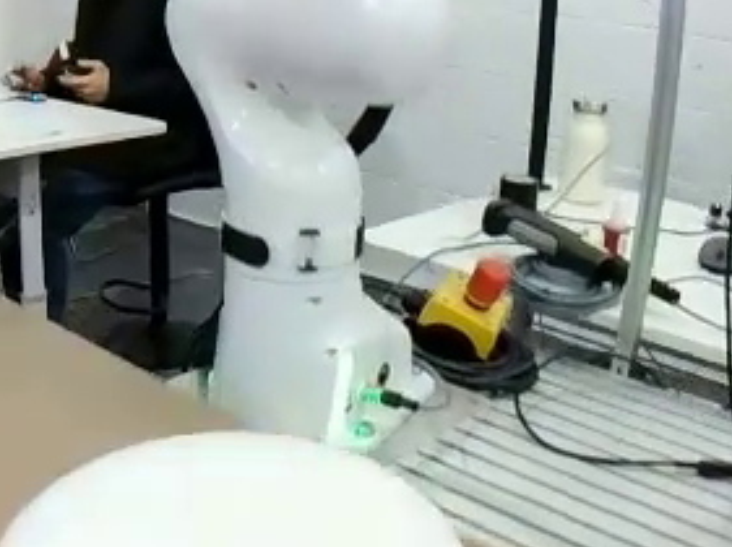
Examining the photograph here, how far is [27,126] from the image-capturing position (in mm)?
1863

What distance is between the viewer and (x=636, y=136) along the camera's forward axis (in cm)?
260.1

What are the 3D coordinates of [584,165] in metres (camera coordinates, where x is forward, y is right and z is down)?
(1.444, 0.344, -0.167)

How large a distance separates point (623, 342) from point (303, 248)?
41.2cm

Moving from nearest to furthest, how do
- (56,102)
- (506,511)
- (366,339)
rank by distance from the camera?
(506,511)
(366,339)
(56,102)

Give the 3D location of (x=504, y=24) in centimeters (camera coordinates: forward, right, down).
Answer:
(274.2, 42.4, -73.8)

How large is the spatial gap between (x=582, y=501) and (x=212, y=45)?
0.465m

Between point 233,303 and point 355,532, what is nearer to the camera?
point 355,532

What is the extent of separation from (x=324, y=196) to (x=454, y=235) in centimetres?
53.2

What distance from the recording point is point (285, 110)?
0.712m

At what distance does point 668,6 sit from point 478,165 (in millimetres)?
2082

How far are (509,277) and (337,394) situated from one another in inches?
10.57

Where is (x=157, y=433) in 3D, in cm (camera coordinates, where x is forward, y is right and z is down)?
(52.0, -11.7, 9.1)

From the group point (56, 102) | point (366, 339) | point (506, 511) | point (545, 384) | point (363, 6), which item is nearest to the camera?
point (363, 6)

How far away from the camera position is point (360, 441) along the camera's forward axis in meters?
0.773

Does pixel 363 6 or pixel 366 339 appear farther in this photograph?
pixel 366 339

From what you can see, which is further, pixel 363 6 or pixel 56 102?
pixel 56 102

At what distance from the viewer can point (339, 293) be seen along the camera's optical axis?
2.450 feet

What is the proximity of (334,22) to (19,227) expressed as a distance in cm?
162.0

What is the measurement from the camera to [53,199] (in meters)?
2.282

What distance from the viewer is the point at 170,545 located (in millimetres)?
106

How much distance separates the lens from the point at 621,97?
2.601m

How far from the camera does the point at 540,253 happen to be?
1100 millimetres
